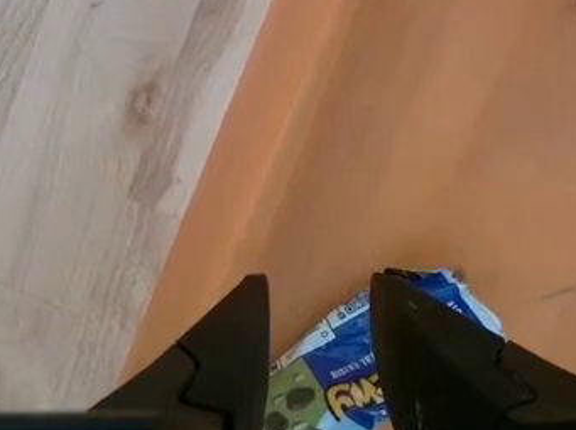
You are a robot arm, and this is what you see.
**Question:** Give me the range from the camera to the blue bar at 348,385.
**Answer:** The depth is 6.1 inches.

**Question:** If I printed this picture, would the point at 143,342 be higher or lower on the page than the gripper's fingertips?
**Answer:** In the picture, the point at 143,342 appears lower than the gripper's fingertips.

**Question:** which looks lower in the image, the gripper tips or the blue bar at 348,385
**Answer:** In the image, the blue bar at 348,385 appears lower than the gripper tips.

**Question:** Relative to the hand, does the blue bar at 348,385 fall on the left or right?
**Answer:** That's right.

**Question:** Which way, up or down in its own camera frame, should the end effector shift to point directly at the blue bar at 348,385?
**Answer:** Down, toward the blue bar at 348,385.

